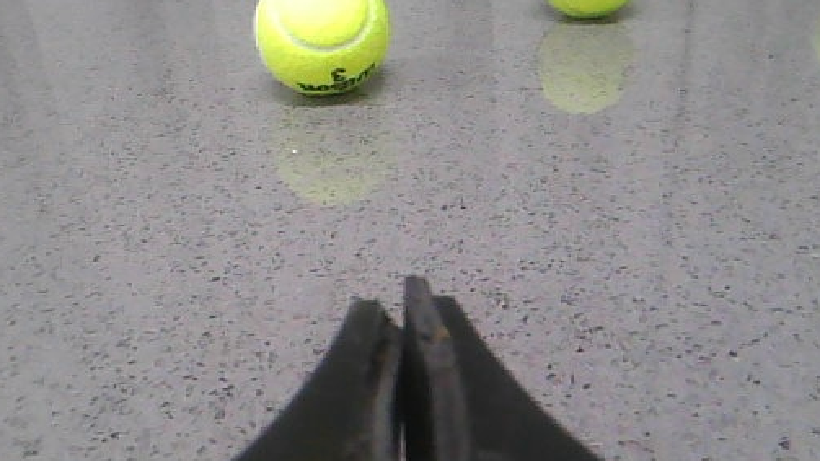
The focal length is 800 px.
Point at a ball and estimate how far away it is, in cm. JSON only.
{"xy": [320, 25], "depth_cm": 38.2}
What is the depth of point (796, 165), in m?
0.32
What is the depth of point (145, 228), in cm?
30.4
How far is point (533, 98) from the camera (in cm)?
39.9
